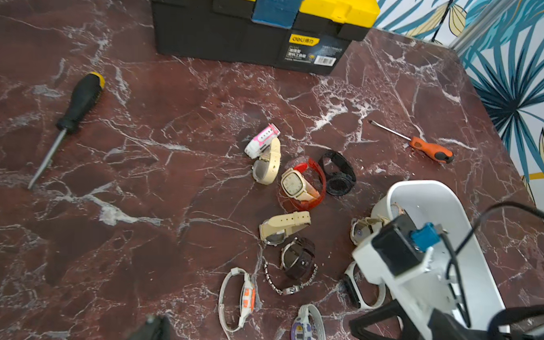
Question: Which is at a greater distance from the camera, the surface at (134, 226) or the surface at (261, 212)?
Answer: surface at (261, 212)

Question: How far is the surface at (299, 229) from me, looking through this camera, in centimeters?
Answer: 37.3

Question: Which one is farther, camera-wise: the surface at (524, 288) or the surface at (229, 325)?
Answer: surface at (524, 288)

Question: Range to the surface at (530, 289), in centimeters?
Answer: 48.6

